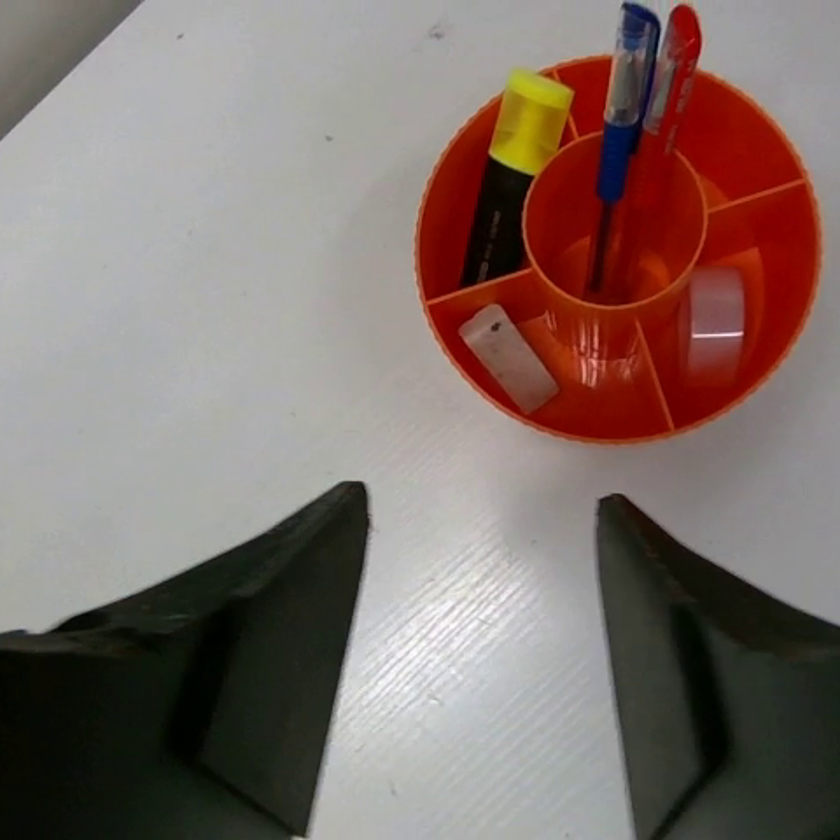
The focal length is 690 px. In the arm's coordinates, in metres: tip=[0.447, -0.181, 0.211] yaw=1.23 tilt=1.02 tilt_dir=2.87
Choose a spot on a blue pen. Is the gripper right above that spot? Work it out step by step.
Blue pen: pixel (639, 27)
Where the gripper would land: (544, 511)
Gap right in the image: about 0.040 m
Gap up in the image: about 0.136 m
Image right, in the arm's axes = (cos(yaw), sin(yaw)) = (cos(1.23), sin(1.23)) = (0.334, 0.942)
Image up, in the arm's axes = (-sin(yaw), cos(yaw)) = (-0.942, 0.334)
Move = gap right * image right + gap up * image up = 0.040 * (0.334, 0.942) + 0.136 * (-0.942, 0.334) = (-0.115, 0.083) m
New position = tip + move = (0.447, -0.181) + (-0.115, 0.083) = (0.332, -0.098) m
Distance to move = sqrt((-0.115)^2 + 0.083^2) = 0.142 m
Lined up (within 0.02 m)? 0.142 >= 0.02, so no
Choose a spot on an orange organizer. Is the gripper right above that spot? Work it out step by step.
Orange organizer: pixel (616, 368)
Where the gripper would land: (544, 511)
Gap right in the image: about 0.035 m
Gap up in the image: about 0.066 m
Image right, in the arm's axes = (cos(yaw), sin(yaw)) = (cos(1.23), sin(1.23)) = (0.334, 0.942)
Image up, in the arm's axes = (-sin(yaw), cos(yaw)) = (-0.942, 0.334)
Move = gap right * image right + gap up * image up = 0.035 * (0.334, 0.942) + 0.066 * (-0.942, 0.334) = (-0.050, 0.055) m
New position = tip + move = (0.447, -0.181) + (-0.050, 0.055) = (0.397, -0.126) m
Distance to move = sqrt((-0.050)^2 + 0.055^2) = 0.074 m
Lined up (within 0.02 m)? 0.074 >= 0.02, so no
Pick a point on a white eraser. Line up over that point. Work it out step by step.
White eraser: pixel (492, 336)
Where the gripper would land: (544, 511)
Gap right in the image: about -0.015 m
Gap up in the image: about 0.069 m
Image right, in the arm's axes = (cos(yaw), sin(yaw)) = (cos(1.23), sin(1.23)) = (0.334, 0.942)
Image up, in the arm's axes = (-sin(yaw), cos(yaw)) = (-0.942, 0.334)
Move = gap right * image right + gap up * image up = -0.015 * (0.334, 0.942) + 0.069 * (-0.942, 0.334) = (-0.070, 0.009) m
New position = tip + move = (0.447, -0.181) + (-0.070, 0.009) = (0.377, -0.172) m
Distance to move = sqrt((-0.070)^2 + 0.009^2) = 0.071 m
Lined up before moving (within 0.02 m)? 0.071 >= 0.02, so no
